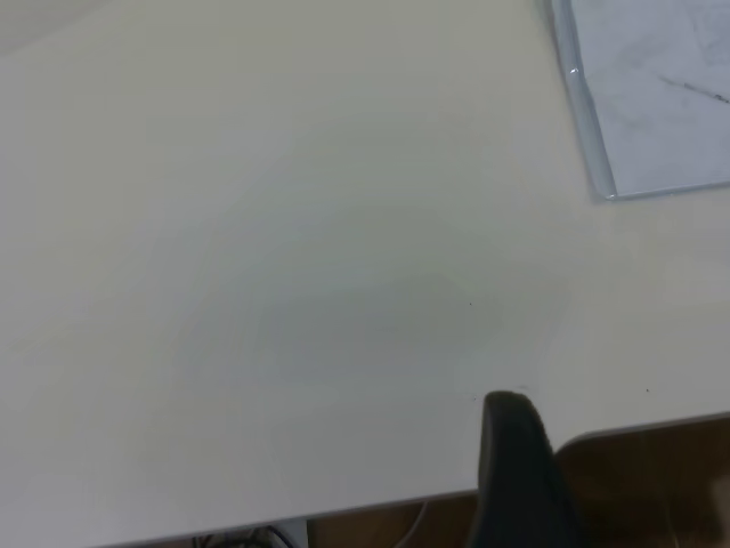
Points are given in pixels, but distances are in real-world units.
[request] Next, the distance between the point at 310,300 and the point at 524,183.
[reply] 18.9 cm
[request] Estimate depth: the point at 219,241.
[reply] 54.2 cm
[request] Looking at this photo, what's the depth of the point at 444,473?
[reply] 45.9 cm
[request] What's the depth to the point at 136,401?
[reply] 49.3 cm
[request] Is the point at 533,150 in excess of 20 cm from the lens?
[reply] yes
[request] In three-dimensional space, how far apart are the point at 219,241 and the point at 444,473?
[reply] 24.2 cm
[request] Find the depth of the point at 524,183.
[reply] 54.5 cm
